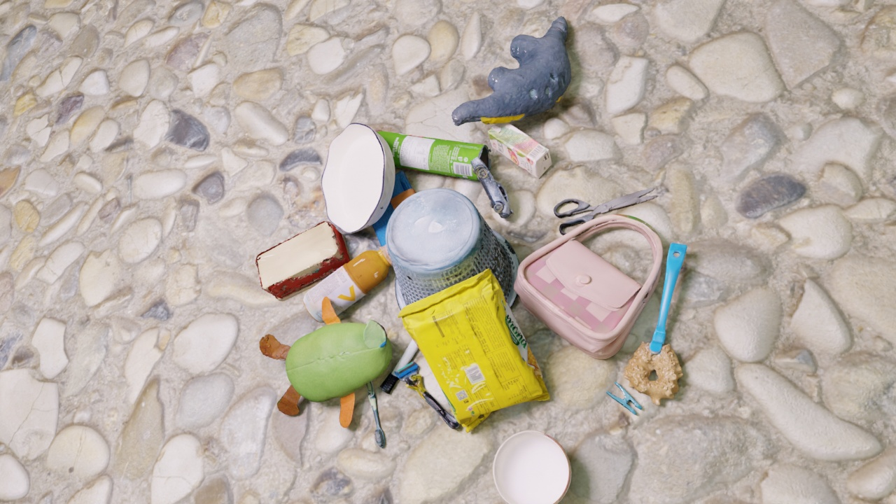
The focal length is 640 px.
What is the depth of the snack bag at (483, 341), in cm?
97.3
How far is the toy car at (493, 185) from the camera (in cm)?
113.8
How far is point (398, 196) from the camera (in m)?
1.21
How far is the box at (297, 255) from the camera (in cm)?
121.7
